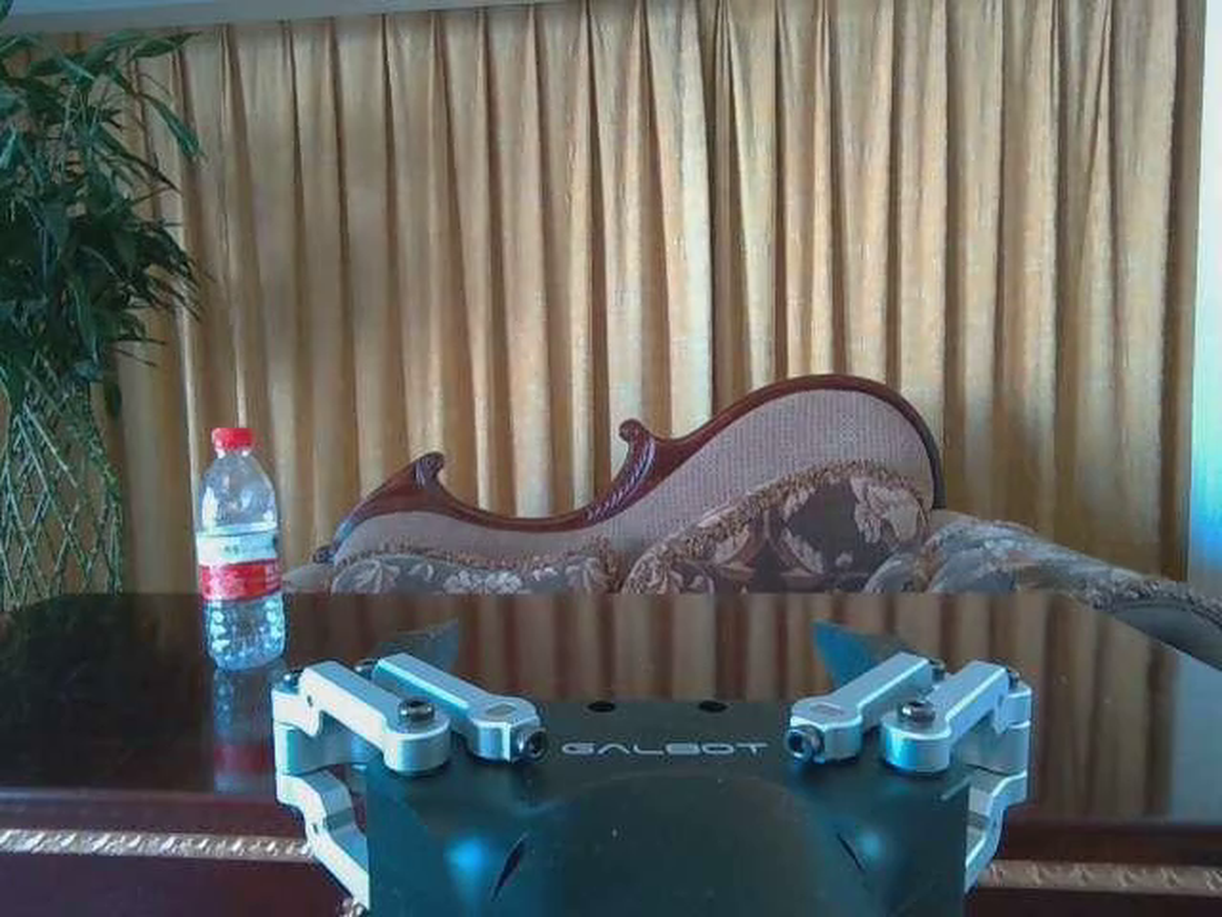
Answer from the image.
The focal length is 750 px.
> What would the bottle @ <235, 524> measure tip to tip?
I make the bottle @ <235, 524> about 20.6 cm.
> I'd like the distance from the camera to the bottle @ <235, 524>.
I'd say 62.6 cm.
